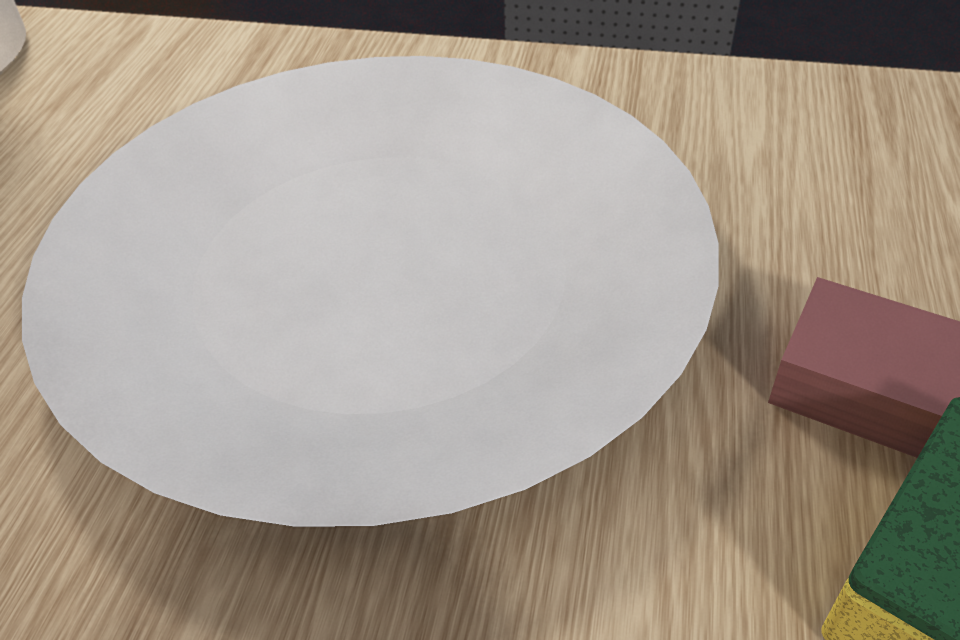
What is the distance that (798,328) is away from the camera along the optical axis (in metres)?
0.244

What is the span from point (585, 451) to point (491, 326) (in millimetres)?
63

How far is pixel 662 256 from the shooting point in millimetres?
271

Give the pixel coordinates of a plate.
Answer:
(370, 291)

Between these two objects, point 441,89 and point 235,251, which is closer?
point 235,251

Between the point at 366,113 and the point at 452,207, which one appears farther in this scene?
the point at 366,113

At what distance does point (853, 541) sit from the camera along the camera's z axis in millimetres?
220

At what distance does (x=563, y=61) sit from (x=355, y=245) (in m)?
0.140

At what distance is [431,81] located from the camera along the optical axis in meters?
0.341

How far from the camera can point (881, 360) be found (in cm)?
23.6

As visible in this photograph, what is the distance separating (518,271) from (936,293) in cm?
12.8

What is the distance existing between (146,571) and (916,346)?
205mm

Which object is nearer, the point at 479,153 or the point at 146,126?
the point at 479,153

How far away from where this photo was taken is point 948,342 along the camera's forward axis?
0.785ft

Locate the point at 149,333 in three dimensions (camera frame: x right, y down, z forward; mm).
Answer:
(-96, 4, 263)

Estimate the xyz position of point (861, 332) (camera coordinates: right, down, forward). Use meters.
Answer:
(0.102, 0.003, 0.243)

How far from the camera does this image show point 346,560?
0.723ft

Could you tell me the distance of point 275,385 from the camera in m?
0.255
